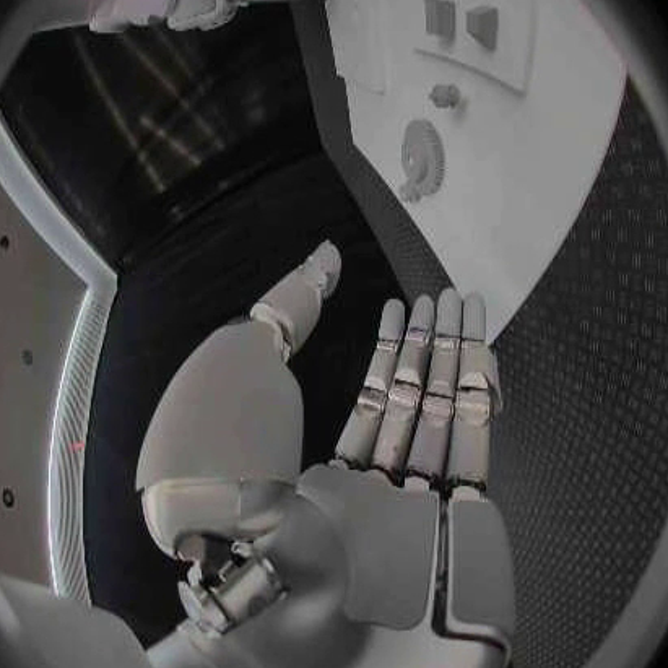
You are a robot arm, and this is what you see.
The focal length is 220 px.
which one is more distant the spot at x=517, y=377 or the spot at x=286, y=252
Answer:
spot at x=286, y=252
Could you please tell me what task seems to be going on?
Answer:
The robot hand appears to be open and empty near a white surface with a few grey parts on it, perhaps about to handle one, though the exact task isn't clear.
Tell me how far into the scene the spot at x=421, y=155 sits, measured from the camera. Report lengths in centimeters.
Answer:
17.8
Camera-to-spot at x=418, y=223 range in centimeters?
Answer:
25.9
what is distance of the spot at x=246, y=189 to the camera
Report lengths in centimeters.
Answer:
147.0
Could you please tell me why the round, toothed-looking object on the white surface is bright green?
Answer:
It isn't bright green; the round, toothed-looking object is grey.
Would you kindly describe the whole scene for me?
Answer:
A grey robotic hand with metallic joints is held open in the foreground, seen through a wide, curved lens. Beyond it, a white surface holds a round grey object with a ridged edge, a smaller grey piece and a couple of grey block-like shapes. There is a dark, shiny area on the left beside a bright strip, a dark textured surface on the right, and part of what looks like another robotic hand at the top edge.
